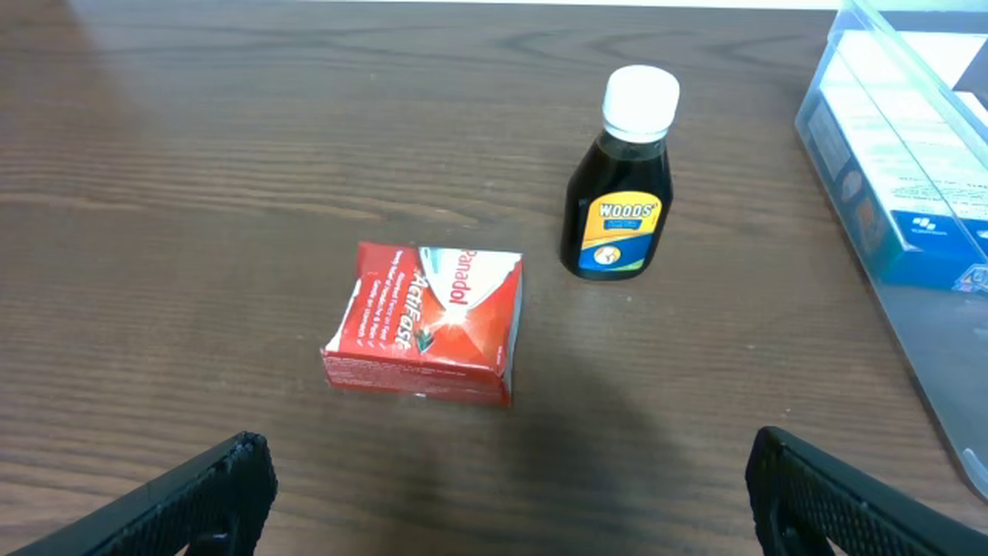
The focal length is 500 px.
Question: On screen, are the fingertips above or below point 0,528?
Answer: The fingertips appear above point 0,528 in the picture.

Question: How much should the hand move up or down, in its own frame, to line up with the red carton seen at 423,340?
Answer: The up/down move of the end effector in its own frame that lines it up with the red carton seen at 423,340 is 4.8 centimeters down.

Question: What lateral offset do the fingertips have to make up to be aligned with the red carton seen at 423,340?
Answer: Maybe 3.2 centimeters to the left.

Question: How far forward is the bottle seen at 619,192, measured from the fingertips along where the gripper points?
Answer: Roughly 15.8 centimeters.

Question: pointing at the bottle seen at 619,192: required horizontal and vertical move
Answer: You'd go 5.7 centimeters to the right and 0.5 centimeters up.

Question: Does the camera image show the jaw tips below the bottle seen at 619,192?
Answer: Yes.

